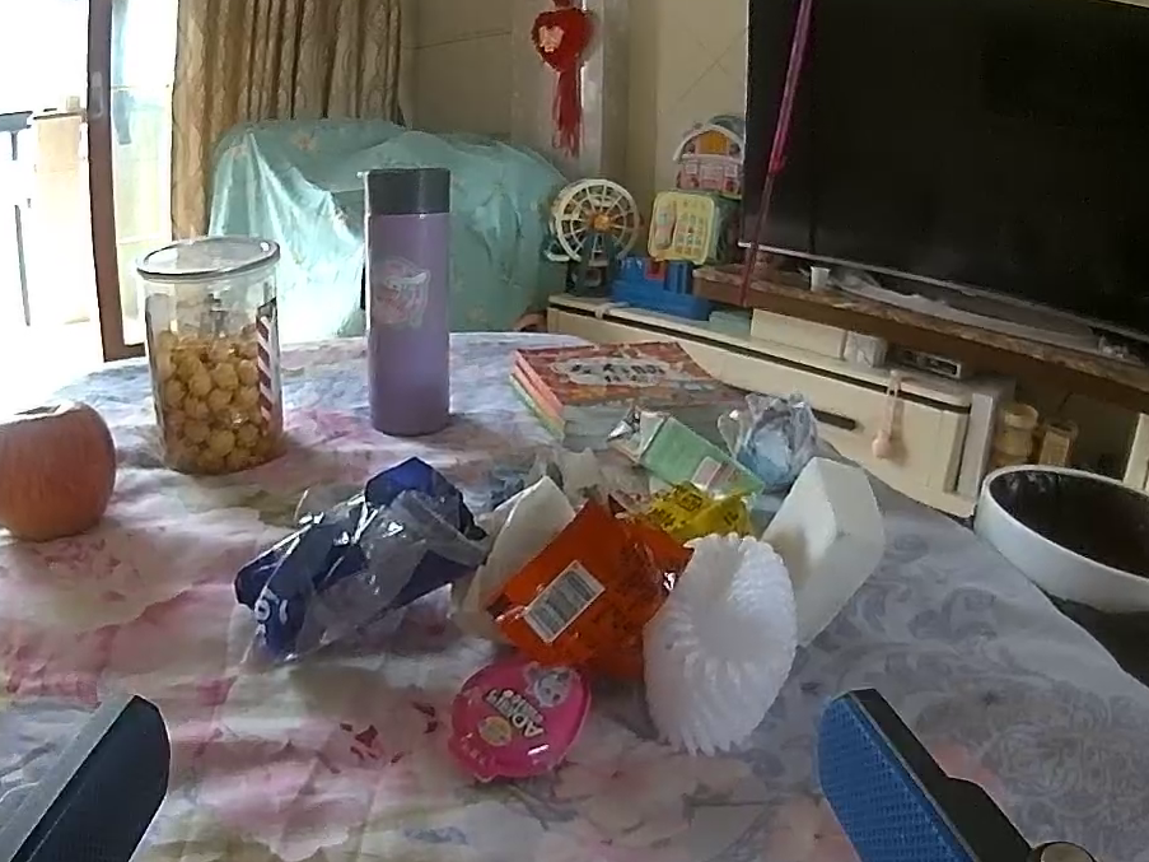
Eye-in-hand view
- Determine whether the orange snack wrapper is wider than 3 centimetres. Return a boolean.
- true
- Is it the purple bottle or the orange snack wrapper that's closer to the camera? Tell me briefly.
- The orange snack wrapper is closer.
